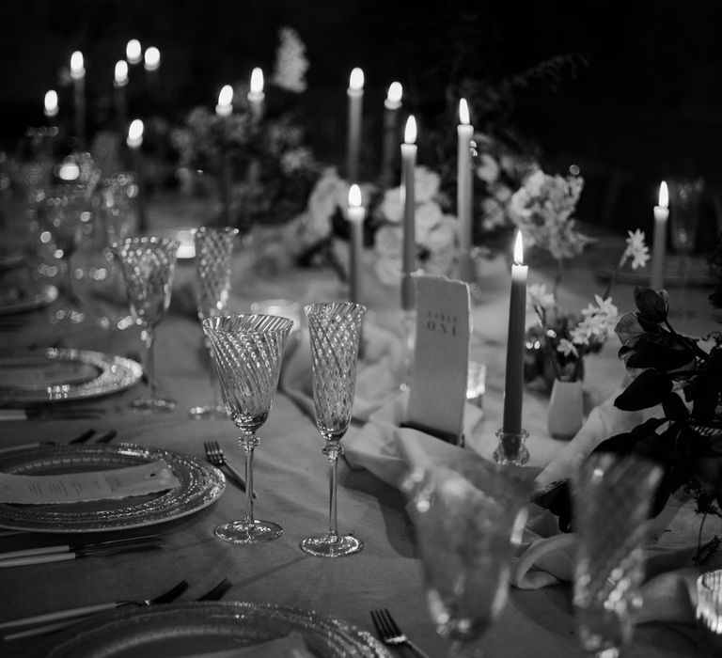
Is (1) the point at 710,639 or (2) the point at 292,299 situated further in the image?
(2) the point at 292,299

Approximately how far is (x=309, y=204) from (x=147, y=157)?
90.6 inches

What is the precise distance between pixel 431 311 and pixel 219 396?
54cm

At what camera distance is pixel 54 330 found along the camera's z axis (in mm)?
2580

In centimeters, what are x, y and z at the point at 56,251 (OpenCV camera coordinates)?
(-76, -19, 255)

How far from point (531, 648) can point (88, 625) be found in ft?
1.55

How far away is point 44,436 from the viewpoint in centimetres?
180

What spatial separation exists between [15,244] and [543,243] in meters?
2.40

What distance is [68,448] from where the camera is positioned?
162cm

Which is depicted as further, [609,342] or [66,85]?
[66,85]

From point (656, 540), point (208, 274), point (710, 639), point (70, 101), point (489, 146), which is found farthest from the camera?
point (70, 101)

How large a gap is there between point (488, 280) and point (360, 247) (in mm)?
725

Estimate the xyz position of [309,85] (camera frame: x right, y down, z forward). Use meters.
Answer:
(-0.45, -2.15, 8.95)

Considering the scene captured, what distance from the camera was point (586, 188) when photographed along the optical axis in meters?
5.43

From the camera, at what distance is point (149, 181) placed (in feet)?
15.5

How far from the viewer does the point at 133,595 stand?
3.96 feet

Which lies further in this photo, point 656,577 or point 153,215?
point 153,215

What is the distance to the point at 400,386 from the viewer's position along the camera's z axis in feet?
6.63

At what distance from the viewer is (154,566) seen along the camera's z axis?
4.23 ft

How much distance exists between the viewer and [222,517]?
145 cm

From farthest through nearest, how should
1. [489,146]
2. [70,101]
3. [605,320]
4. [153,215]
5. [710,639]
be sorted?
[70,101] → [153,215] → [489,146] → [605,320] → [710,639]

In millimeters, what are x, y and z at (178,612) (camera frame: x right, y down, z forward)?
(-195, 302, 1083)

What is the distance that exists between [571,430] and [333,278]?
4.34 feet
